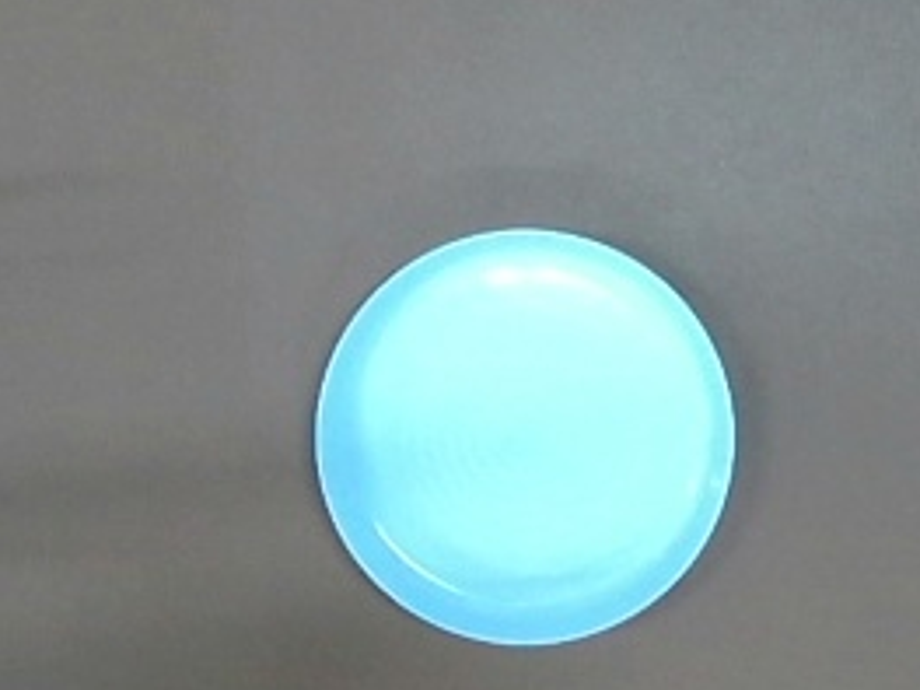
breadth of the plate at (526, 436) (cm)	19
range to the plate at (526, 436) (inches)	24
